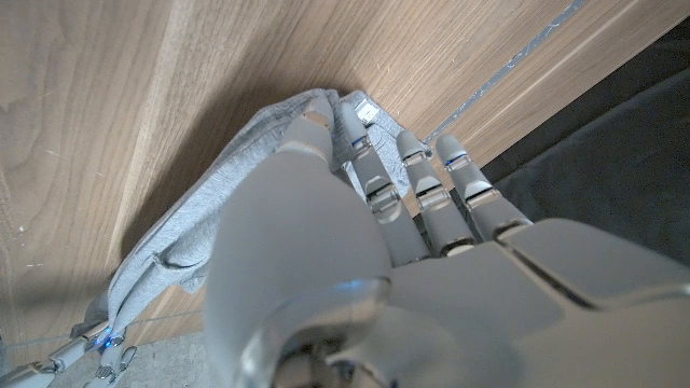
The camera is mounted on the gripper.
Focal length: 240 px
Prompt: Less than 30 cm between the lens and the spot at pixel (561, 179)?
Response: no

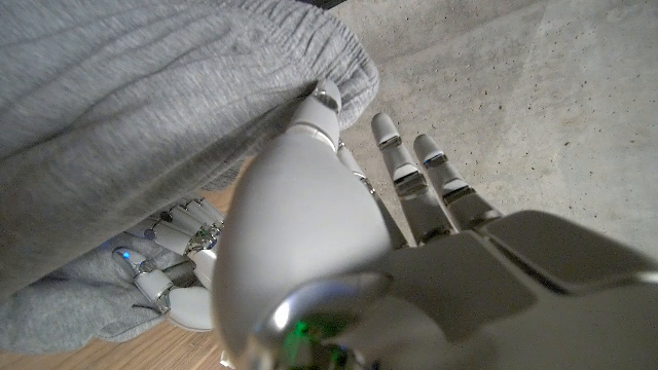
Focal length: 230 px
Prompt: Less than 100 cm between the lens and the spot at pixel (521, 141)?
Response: yes

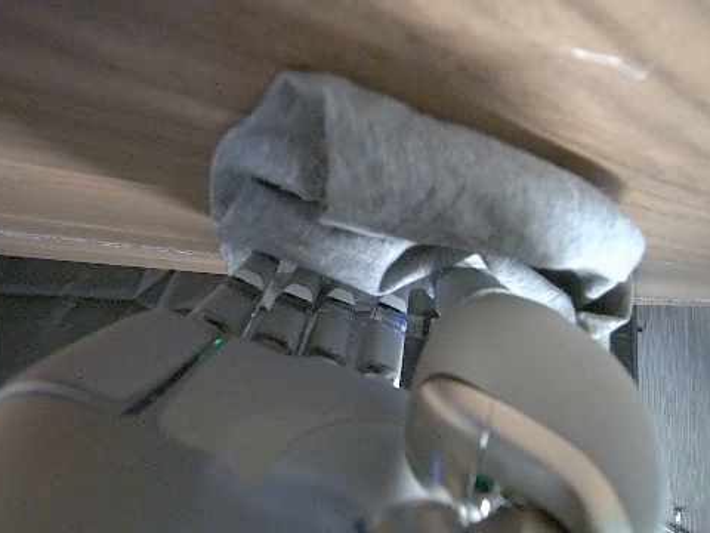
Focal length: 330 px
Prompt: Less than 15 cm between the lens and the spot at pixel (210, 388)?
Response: yes

